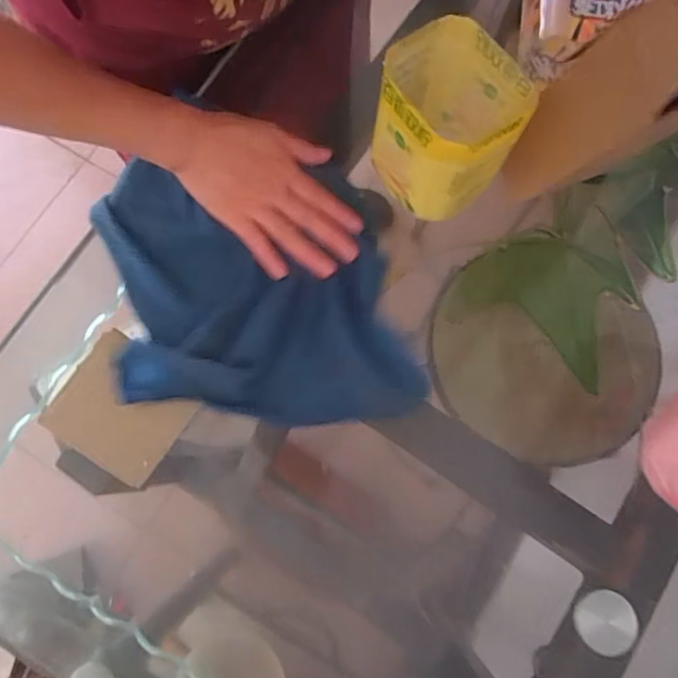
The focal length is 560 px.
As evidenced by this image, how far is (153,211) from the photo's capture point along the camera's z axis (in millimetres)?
475

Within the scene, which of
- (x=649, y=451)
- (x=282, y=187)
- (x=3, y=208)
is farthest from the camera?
(x=3, y=208)

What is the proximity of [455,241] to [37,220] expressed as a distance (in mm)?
951

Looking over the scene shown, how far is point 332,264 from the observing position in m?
0.463

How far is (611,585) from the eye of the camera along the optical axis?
432 millimetres

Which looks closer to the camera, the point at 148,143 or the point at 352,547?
the point at 148,143

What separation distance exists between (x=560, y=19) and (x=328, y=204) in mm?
243

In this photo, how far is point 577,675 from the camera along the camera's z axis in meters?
0.421

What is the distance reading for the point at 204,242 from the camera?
472 mm

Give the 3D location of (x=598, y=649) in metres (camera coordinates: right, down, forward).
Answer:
(0.193, 0.231, 0.418)

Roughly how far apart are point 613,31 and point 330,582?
891mm

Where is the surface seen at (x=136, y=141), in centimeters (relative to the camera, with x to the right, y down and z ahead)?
(-15.3, -15.0, 42.1)

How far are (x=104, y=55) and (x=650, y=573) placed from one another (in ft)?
1.961

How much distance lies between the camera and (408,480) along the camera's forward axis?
1051 mm

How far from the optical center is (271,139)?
1.526 feet

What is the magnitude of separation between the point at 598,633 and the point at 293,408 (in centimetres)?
28.2

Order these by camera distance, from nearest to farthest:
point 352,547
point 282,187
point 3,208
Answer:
point 282,187 < point 352,547 < point 3,208

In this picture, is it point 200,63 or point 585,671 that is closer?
point 585,671

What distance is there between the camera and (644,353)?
0.701m

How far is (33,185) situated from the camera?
48.46 inches

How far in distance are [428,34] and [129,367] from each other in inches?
13.14

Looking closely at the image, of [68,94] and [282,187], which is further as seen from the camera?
[282,187]

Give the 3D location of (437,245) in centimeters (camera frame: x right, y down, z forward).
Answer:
(14.2, -13.5, 80.5)
